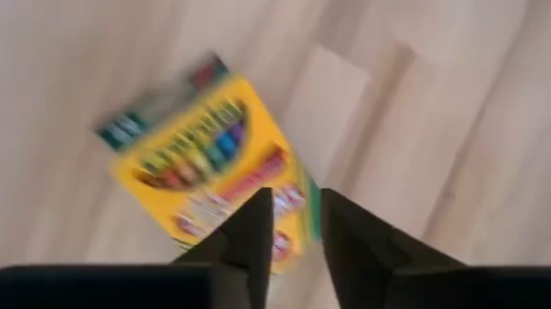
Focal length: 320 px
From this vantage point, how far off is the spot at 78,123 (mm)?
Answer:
149 millimeters
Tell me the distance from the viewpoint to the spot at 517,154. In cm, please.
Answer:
24.5 centimeters
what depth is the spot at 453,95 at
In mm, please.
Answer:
214 millimeters
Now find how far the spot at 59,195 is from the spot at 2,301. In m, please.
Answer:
0.139 meters
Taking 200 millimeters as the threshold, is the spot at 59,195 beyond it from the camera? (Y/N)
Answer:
N
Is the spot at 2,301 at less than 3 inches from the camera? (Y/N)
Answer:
Y
